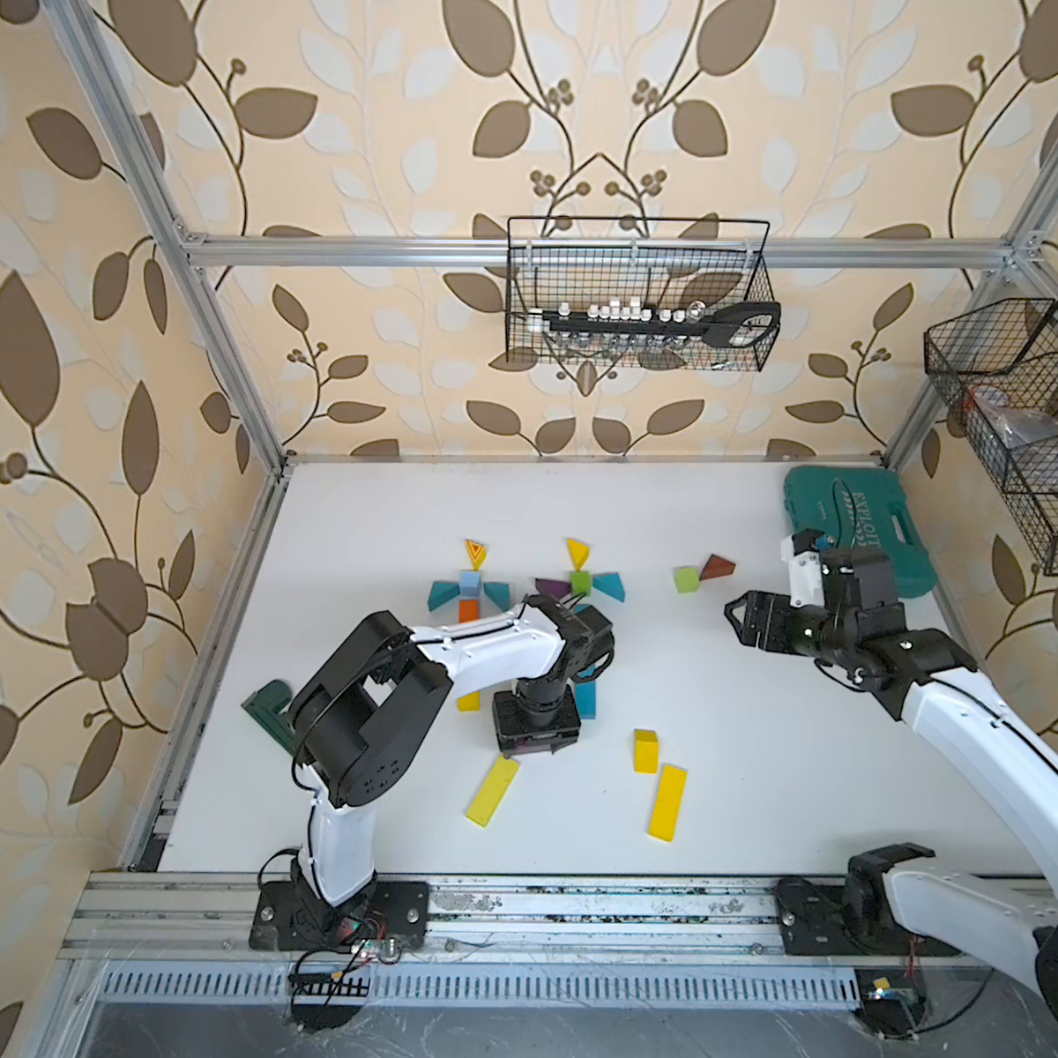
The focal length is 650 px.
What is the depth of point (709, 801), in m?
0.84
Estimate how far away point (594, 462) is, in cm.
125.4
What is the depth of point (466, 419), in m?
1.20
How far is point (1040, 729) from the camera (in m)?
0.90
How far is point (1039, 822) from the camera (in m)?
0.45
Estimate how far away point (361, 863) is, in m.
0.63
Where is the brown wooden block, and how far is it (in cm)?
(716, 566), 104.9 cm
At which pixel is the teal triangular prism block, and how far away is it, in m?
(439, 592), 1.007 m
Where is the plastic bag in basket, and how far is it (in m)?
(1047, 452), 0.713 m
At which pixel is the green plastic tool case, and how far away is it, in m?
(851, 506), 1.092 m
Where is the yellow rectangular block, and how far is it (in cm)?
(667, 798), 84.8 cm
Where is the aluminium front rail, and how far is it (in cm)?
(721, 909), 76.4 cm
